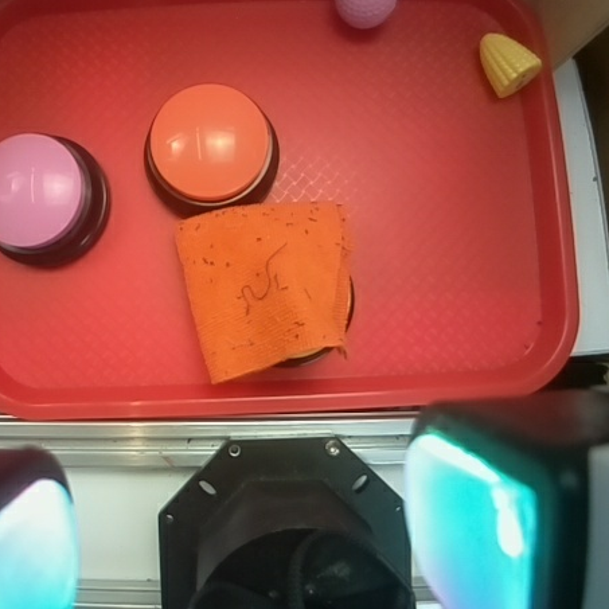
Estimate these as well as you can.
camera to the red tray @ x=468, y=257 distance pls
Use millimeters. 296 mm.
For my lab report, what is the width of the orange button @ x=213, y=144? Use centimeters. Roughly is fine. 8 cm.
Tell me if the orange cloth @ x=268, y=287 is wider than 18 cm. No.
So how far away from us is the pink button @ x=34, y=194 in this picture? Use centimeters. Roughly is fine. 27 cm.
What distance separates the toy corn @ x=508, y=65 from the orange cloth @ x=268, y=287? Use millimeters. 235 mm.
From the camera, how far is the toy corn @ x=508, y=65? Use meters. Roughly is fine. 0.28 m.
